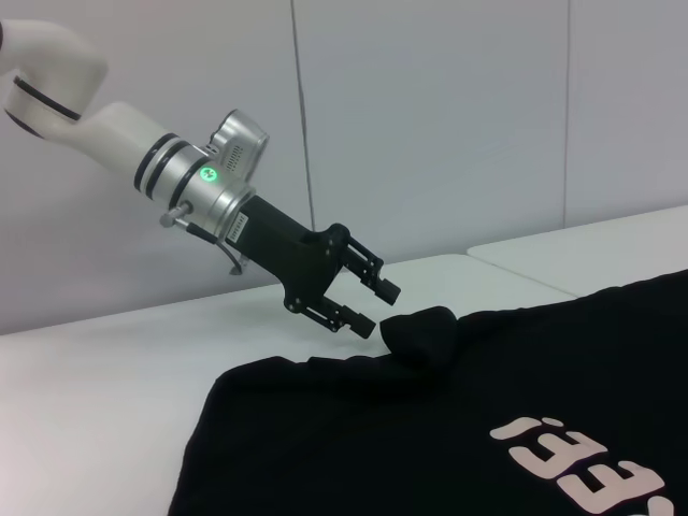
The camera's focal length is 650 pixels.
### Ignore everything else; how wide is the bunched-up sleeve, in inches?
~2.4 inches

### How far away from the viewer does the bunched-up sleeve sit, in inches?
~21.4 inches

